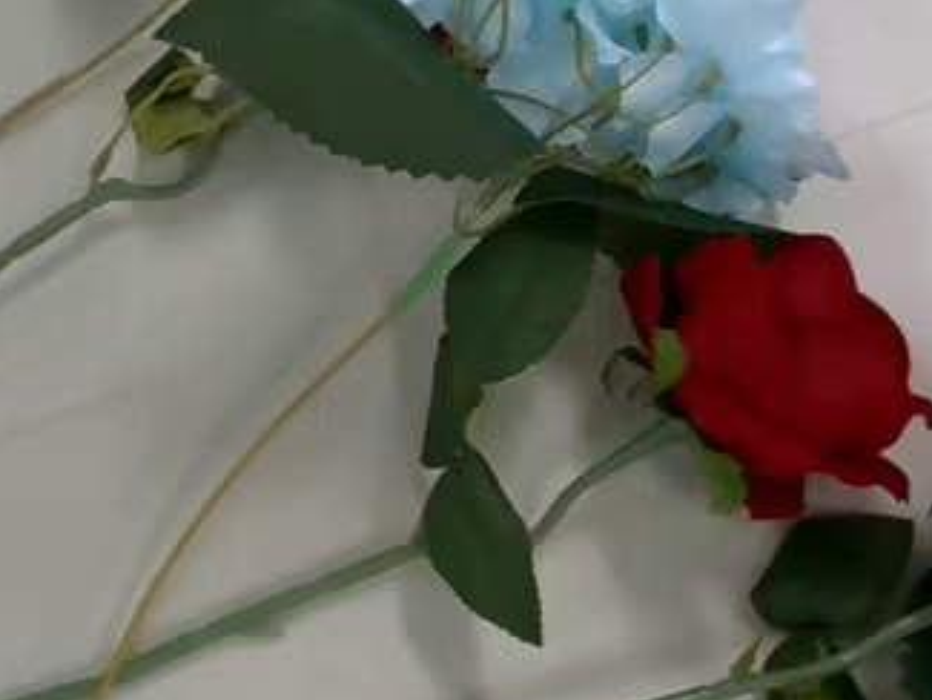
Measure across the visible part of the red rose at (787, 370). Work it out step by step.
Real size ≈ 6.8 cm
Endpoints: (727, 240), (836, 477)
Apparent size = sqrt((836 - 727)^2 + (477 - 240)^2) = 261 px
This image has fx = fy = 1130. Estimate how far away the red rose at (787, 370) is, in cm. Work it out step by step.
Distance = focal length * real size / apparent size = 1130 * 6.8 / 261 = 29.4 cm
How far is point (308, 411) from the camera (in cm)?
35.8
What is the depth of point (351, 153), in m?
0.264
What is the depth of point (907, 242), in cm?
37.5
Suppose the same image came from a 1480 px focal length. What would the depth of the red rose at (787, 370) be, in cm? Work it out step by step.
Distance = focal length * real size / apparent size = 1480 * 6.8 / 261 = 38.6 cm
